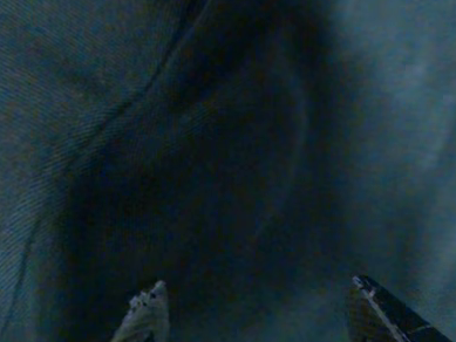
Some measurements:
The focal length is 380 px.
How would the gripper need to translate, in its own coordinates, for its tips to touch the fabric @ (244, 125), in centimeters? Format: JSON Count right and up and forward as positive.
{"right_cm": -0.4, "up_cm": 2.7, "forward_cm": 4.9}
